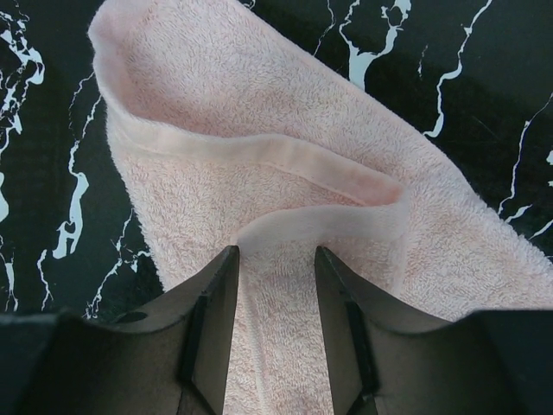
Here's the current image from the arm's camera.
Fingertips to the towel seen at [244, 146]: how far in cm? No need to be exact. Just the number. 5
